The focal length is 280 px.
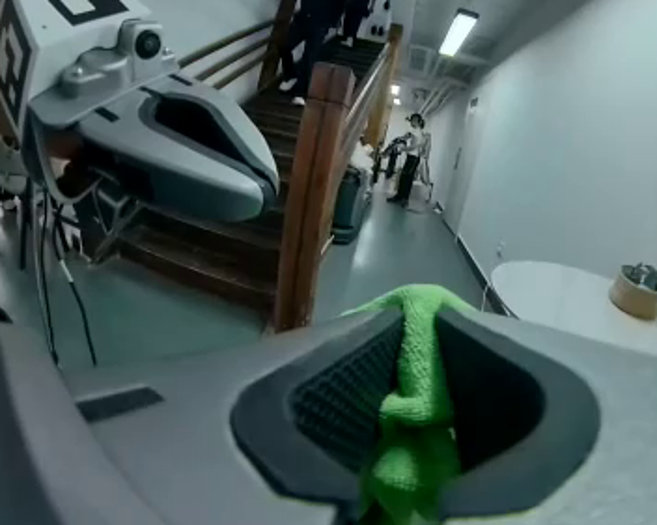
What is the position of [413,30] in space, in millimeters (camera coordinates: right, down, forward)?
(953, -2997, 2724)

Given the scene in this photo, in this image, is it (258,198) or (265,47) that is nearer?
(258,198)

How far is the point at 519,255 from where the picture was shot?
62.54 inches

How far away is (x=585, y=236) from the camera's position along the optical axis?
944 mm

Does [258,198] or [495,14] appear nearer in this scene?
[258,198]

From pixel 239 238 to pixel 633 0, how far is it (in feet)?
8.312

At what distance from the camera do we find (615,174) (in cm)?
72.8

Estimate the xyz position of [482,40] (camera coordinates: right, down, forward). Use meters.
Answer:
(1.834, -2.763, 2.406)

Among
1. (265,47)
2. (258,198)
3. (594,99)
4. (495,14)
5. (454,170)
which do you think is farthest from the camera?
(454,170)

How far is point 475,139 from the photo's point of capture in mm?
2864

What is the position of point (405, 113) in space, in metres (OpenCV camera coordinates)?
(1.160, -2.364, 3.932)

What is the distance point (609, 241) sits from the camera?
0.787 m

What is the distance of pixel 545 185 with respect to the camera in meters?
1.298

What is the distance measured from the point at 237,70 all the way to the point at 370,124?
1535 mm

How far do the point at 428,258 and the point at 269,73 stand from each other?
276.1 centimetres

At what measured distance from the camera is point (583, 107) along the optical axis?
2.925ft

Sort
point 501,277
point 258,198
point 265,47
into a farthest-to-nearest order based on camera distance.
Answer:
point 265,47
point 501,277
point 258,198

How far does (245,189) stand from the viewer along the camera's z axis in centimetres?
13.9

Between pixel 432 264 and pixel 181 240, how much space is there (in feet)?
6.584

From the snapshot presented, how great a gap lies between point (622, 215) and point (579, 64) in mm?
996

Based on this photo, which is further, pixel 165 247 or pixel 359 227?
pixel 359 227

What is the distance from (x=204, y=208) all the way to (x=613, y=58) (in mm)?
1654

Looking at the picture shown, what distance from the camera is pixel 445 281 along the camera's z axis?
2.255 m
